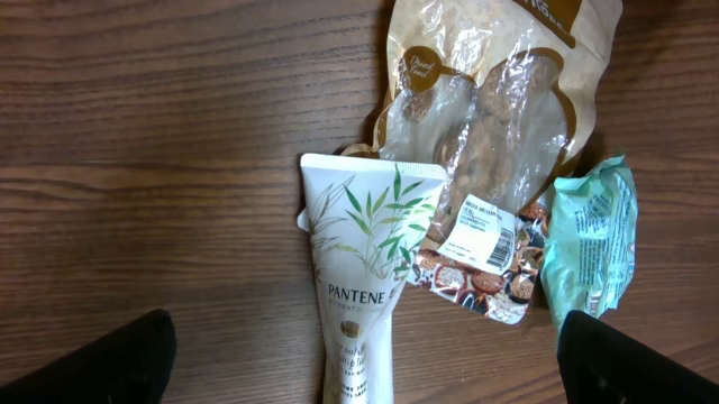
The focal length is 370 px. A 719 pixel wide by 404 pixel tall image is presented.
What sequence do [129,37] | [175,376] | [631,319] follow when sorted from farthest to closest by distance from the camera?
[631,319] > [175,376] > [129,37]

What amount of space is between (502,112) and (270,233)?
15.5cm

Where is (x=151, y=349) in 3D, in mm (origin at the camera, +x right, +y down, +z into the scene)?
(-50, 35, 86)

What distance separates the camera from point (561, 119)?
23.0 centimetres

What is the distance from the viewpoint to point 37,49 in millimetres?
176

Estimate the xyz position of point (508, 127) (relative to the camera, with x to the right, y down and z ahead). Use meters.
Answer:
(0.088, -0.045, 0.218)

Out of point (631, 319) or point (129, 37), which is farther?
point (631, 319)

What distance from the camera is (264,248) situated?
0.219 metres

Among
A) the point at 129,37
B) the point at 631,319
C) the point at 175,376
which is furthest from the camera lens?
the point at 631,319

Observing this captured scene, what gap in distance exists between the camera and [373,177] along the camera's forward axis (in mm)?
199

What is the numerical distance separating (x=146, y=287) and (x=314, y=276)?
0.313 feet

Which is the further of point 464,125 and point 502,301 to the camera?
point 502,301

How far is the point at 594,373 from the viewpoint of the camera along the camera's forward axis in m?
0.074

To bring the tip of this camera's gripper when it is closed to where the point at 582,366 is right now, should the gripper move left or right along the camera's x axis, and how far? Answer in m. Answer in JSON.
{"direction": "right", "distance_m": 0.049}

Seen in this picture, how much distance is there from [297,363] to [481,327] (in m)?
0.133

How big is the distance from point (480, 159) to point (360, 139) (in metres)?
0.072

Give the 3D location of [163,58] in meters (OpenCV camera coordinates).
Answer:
(-0.104, -0.075, 0.189)

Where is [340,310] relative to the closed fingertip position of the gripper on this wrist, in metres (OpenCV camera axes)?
(-0.011, 0.026, 0.106)

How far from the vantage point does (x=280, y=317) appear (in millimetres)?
228

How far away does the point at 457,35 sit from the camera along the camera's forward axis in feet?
0.656

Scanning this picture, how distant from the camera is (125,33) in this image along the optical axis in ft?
0.601

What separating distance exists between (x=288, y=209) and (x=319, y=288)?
1.98 inches

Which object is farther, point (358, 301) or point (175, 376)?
point (175, 376)

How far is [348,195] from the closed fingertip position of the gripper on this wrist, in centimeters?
10.9

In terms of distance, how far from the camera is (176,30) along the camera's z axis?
0.188 meters

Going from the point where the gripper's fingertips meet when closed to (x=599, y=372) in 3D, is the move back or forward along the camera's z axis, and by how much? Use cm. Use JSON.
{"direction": "back", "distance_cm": 2.2}

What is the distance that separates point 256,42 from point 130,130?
0.082 meters
